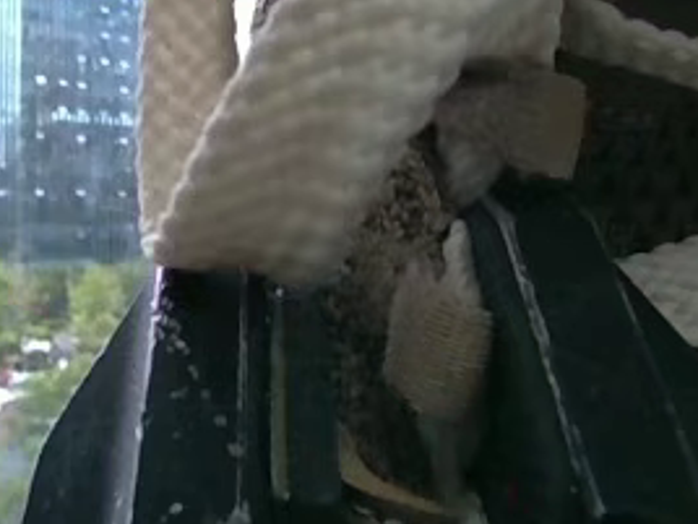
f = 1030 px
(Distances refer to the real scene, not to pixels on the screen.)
> Calculate the distance from the spot at (436, 50) to the spot at (181, 37).
2.3cm
> depth of the spot at (436, 50)
6.5cm
> Let me know the depth of the spot at (441, 337).
7.5cm
